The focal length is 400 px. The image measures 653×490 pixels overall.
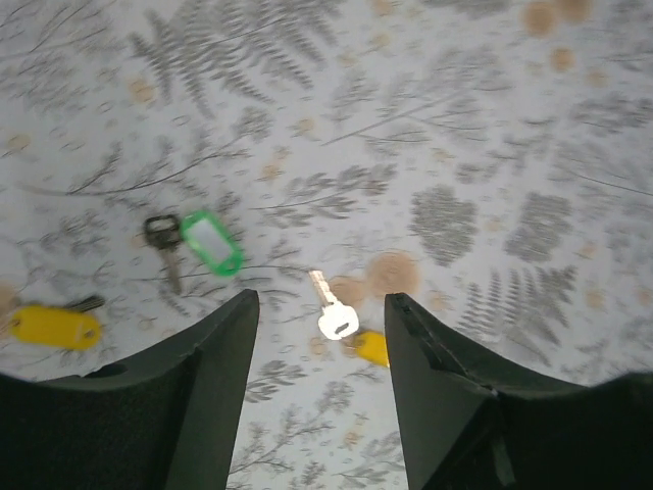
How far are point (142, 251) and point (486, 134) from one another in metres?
0.273

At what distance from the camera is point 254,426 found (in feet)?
0.900

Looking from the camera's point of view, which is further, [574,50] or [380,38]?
[574,50]

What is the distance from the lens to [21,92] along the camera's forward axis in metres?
0.237

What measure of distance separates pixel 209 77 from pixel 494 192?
233 mm

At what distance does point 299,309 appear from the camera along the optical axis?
282 mm

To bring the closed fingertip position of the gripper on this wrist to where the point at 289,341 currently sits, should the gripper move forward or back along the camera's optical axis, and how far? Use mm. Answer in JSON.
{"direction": "forward", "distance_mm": 131}

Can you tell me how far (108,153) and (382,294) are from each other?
0.209m

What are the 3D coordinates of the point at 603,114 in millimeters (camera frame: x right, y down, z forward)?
(245, -121, 350)

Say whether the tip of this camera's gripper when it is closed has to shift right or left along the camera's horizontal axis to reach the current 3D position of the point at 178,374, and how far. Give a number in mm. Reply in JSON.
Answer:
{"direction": "left", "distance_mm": 24}

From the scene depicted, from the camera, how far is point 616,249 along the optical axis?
35.5cm

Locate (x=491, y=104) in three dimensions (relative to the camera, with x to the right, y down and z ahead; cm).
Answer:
(13.2, -11.9, 32.0)

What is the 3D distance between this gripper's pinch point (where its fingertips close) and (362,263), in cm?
14.7

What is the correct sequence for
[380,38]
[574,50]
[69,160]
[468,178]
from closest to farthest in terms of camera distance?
[69,160] → [380,38] → [468,178] → [574,50]

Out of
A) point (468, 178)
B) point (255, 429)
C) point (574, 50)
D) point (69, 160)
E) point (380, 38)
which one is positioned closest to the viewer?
point (69, 160)

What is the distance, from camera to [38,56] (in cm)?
23.9

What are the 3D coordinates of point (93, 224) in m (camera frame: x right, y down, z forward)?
(-0.149, -0.017, 0.248)

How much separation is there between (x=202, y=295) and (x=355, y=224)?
118 mm

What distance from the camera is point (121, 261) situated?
25.2 centimetres

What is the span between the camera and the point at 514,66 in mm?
326

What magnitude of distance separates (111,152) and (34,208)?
0.057 metres

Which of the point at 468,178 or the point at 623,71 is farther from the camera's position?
the point at 623,71

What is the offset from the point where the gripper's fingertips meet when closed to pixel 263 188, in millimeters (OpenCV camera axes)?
(-41, -62, 125)

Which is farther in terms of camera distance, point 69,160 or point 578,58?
point 578,58

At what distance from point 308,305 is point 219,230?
8.1 cm

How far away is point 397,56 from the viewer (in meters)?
0.299

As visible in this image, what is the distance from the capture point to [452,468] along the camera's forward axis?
7.3 cm
